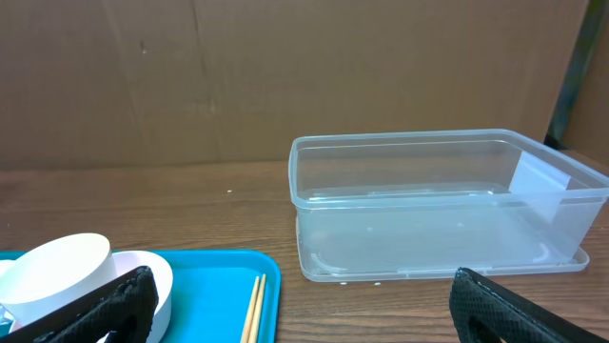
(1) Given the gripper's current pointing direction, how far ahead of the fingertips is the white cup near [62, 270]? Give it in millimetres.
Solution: 114
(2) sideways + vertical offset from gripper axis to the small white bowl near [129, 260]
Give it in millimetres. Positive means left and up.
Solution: (+172, -137)
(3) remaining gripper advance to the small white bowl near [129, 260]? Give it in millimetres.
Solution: 166
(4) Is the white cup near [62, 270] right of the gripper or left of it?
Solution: left
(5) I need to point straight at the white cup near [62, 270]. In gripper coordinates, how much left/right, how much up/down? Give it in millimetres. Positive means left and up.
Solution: (+190, -101)
